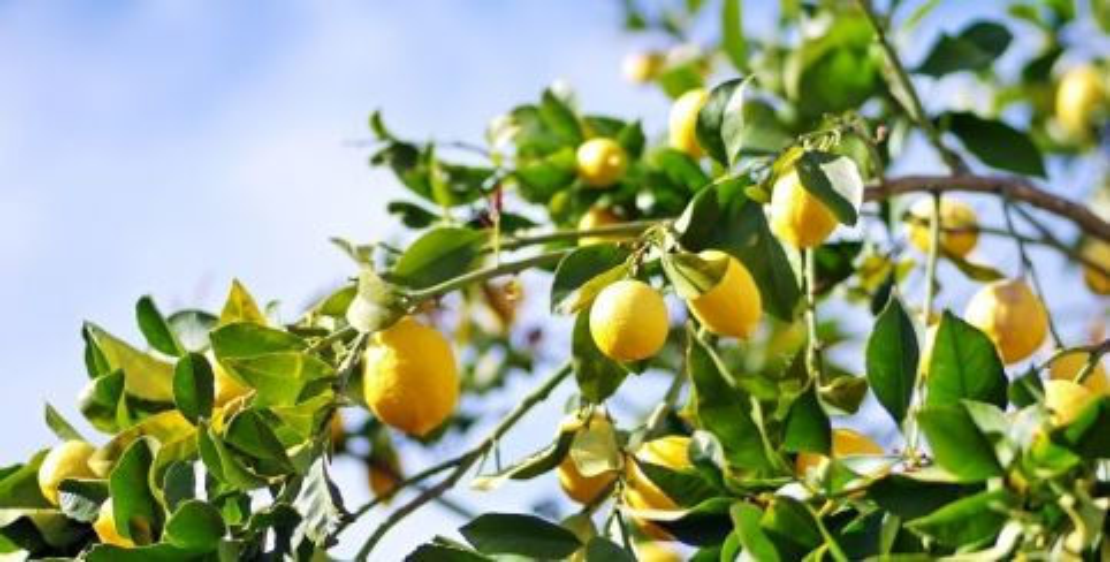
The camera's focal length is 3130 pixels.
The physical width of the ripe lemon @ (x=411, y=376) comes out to 0.2 ft.
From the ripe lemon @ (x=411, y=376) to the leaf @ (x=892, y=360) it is 1.2 ft.
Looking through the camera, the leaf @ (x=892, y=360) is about 6.0 ft away.
